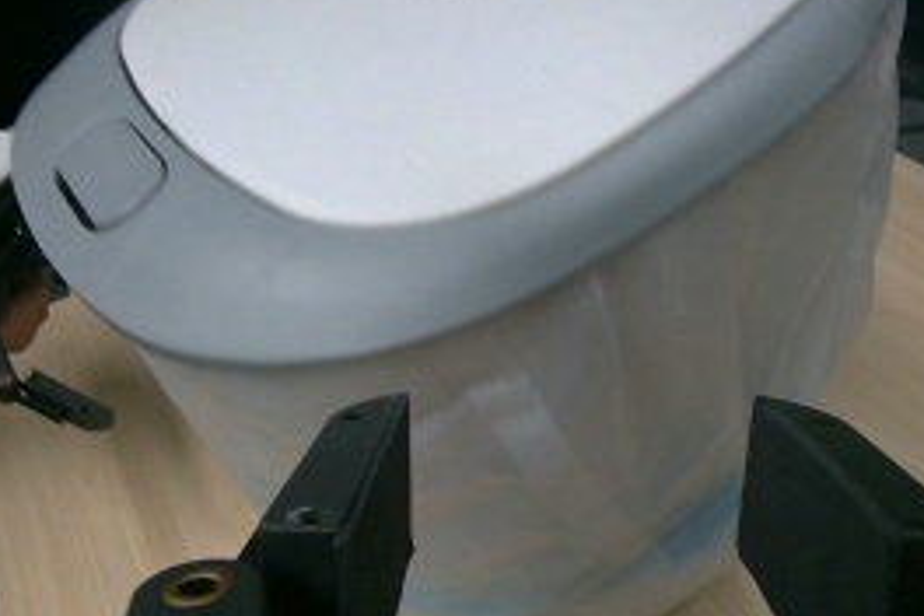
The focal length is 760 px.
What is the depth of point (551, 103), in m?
0.14
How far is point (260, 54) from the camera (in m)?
0.18
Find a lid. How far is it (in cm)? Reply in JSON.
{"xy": [330, 159], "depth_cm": 14.7}
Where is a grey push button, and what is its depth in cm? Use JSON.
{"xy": [110, 173], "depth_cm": 16.4}
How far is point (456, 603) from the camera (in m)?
0.22
